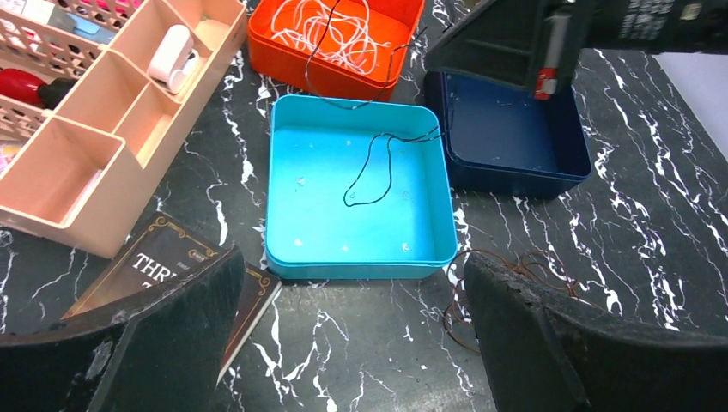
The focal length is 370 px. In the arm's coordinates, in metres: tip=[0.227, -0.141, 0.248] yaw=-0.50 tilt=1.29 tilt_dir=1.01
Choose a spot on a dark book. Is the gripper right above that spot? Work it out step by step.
Dark book: at (167, 249)
Spot straight below the gripper: (303, 320)
Error right in the image ≈ -0.133 m
Error up in the image ≈ 0.062 m
Image right, in the arm's axes = (cos(yaw), sin(yaw)) = (cos(-0.50), sin(-0.50)) = (0.878, -0.479)
Image up, in the arm's axes = (-sin(yaw), cos(yaw)) = (0.479, 0.878)
Move = error right · image right + error up · image up = -0.133 · (0.878, -0.479) + 0.062 · (0.479, 0.878) = (-0.087, 0.118) m
Target = tip + move = (0.227, -0.141) + (-0.087, 0.118) = (0.140, -0.023) m
Length of the move = √((-0.087)² + 0.118²) = 0.147 m
Lined up (within 0.02 m)? 0.147 ≥ 0.02, so no
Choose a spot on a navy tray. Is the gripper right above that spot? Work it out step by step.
Navy tray: at (517, 154)
Spot straight below the gripper: (303, 320)
Error right in the image ≈ 0.271 m
Error up in the image ≈ 0.219 m
Image right, in the arm's axes = (cos(yaw), sin(yaw)) = (cos(-0.50), sin(-0.50)) = (0.878, -0.479)
Image up, in the arm's axes = (-sin(yaw), cos(yaw)) = (0.479, 0.878)
Move = error right · image right + error up · image up = 0.271 · (0.878, -0.479) + 0.219 · (0.479, 0.878) = (0.343, 0.062) m
Target = tip + move = (0.227, -0.141) + (0.343, 0.062) = (0.570, -0.079) m
Length of the move = √(0.343² + 0.062²) = 0.349 m
Lined up (within 0.02 m)? 0.349 ≥ 0.02, so no
